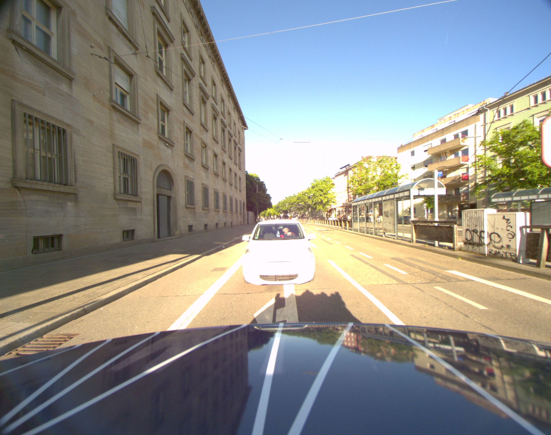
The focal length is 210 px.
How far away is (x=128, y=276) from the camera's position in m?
5.98

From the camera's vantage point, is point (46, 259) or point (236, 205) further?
point (236, 205)

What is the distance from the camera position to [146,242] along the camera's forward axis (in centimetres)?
1134

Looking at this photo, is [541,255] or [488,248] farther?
[488,248]

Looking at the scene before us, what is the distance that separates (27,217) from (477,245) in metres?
13.6

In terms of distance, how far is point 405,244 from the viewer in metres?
9.78

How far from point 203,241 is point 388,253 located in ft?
35.9

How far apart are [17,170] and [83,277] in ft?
11.8

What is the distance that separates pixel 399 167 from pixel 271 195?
111ft

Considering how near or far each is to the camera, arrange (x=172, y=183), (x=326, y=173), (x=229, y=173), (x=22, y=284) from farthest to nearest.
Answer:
(x=326, y=173), (x=229, y=173), (x=172, y=183), (x=22, y=284)

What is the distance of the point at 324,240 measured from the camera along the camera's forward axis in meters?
13.8

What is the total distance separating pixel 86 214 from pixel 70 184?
3.92ft

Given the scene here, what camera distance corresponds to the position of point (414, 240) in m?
9.33

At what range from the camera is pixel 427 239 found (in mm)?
8460

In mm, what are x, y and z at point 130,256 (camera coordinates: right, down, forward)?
(-6039, 1612, 8738)

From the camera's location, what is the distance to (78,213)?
25.3 feet

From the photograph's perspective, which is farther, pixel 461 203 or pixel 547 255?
pixel 461 203

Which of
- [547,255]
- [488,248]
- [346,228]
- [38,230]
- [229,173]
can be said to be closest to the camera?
[547,255]

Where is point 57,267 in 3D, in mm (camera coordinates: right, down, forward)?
(-6927, 1601, 6746)

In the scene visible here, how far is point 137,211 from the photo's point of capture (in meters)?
10.8

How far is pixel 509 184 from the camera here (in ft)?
68.4

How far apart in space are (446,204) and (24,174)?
145ft

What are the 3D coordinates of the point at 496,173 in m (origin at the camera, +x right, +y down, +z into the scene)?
(22.58, -4.51, 20.32)
